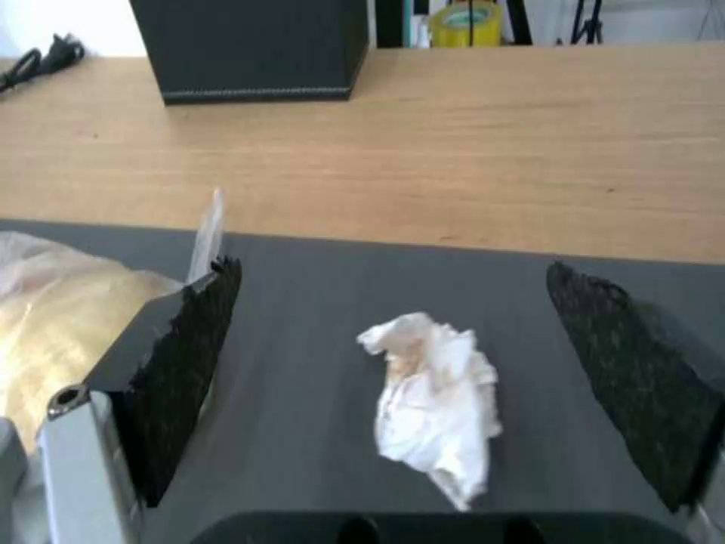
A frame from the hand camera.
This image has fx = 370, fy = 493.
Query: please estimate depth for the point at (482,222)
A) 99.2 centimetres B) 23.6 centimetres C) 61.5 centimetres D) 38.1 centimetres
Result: B) 23.6 centimetres
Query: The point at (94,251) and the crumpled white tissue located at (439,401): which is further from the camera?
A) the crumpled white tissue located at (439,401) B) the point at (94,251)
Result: B) the point at (94,251)
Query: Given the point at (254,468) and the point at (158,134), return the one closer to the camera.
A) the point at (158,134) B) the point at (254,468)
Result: B) the point at (254,468)
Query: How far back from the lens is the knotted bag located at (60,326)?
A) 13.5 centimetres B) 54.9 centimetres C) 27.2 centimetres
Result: A) 13.5 centimetres
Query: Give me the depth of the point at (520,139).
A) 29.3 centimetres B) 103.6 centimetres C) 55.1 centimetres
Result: A) 29.3 centimetres
